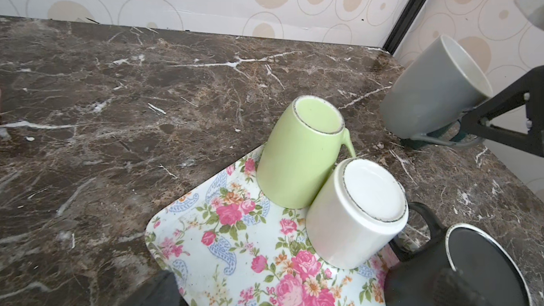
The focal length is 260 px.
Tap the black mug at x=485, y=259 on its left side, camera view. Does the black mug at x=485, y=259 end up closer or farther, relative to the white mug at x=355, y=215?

Farther.

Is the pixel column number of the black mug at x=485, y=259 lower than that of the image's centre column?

No.

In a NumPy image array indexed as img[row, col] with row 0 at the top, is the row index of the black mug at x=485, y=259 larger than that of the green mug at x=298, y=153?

Yes.

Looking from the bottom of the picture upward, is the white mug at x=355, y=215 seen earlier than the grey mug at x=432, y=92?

Yes.

